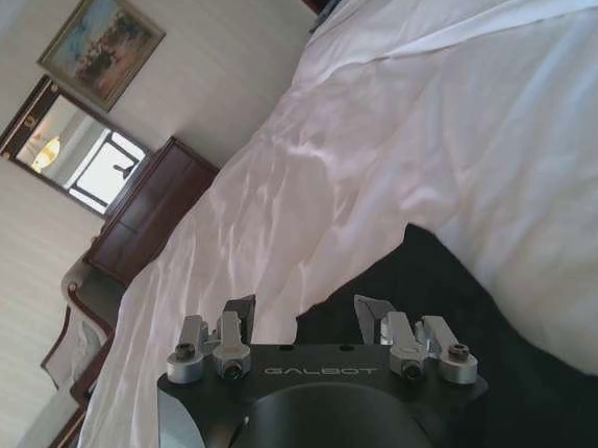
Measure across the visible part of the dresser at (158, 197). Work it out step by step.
True span ≈ 112.8 cm
Opposite edges: (103, 271), (193, 152)
Span in pixels = √((193 − 103)² + (271 − 152)²) = 149 px
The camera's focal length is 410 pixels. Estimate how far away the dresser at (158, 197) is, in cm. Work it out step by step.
Depth = focal length × true span ÷ span in pixels = 410 × 112.8 ÷ 149 = 310.4 cm
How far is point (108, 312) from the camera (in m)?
3.01
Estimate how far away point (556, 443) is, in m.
0.20
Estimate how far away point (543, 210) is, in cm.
29.3
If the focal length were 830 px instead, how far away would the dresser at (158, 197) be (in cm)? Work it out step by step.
Depth = focal length × true span ÷ span in pixels = 830 × 112.8 ÷ 149 = 628.3 cm
